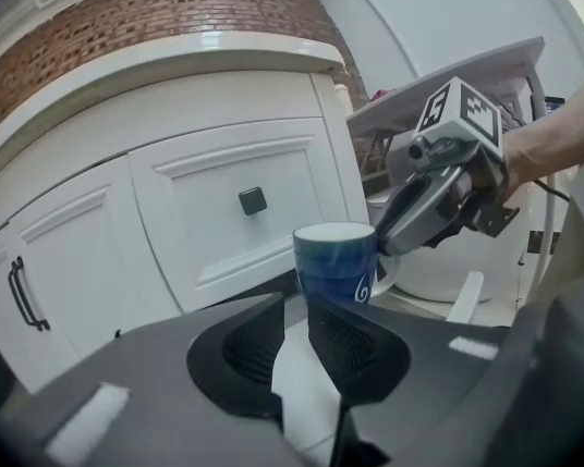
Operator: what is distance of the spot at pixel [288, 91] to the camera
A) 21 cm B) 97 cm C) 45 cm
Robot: A)
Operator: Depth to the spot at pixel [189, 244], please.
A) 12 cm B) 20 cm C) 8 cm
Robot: B)
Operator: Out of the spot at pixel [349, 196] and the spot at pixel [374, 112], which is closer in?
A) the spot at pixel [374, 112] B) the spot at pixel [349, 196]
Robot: B)
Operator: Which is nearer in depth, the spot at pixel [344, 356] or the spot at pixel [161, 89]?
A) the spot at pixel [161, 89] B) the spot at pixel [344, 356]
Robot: B)
